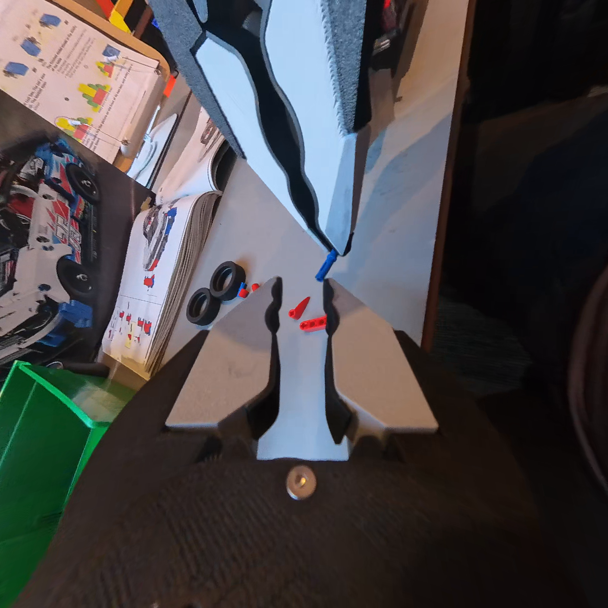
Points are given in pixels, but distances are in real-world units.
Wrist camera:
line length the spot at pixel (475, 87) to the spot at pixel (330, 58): 104 centimeters
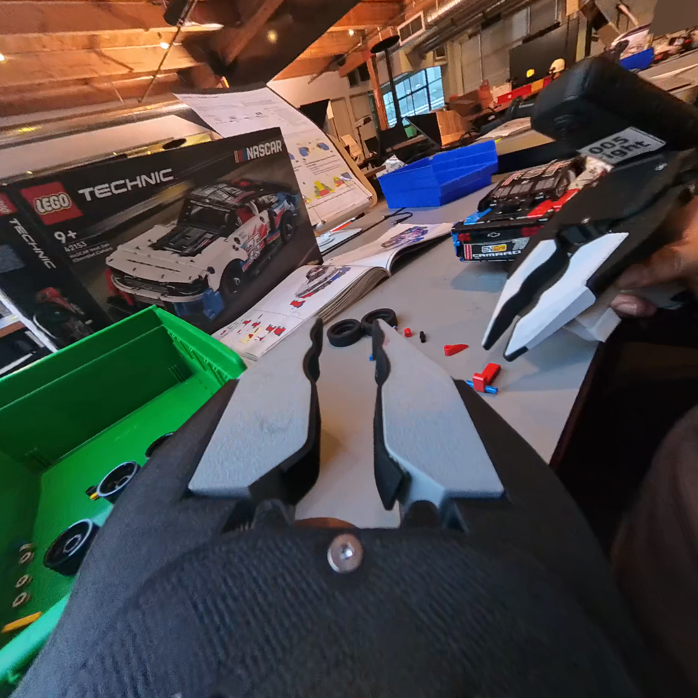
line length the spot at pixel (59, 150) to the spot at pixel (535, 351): 753 centimeters
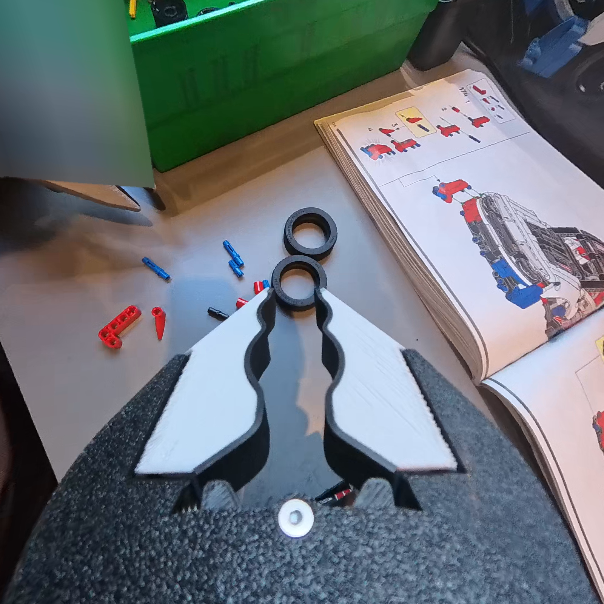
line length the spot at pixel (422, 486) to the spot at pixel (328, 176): 27 centimeters
